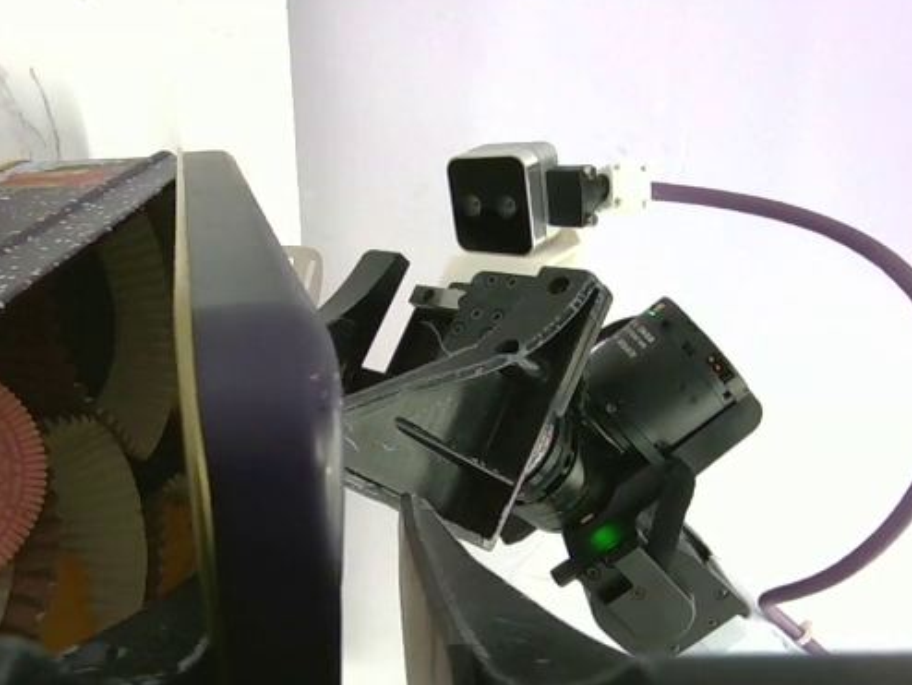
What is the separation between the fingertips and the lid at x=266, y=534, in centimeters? 8.6cm
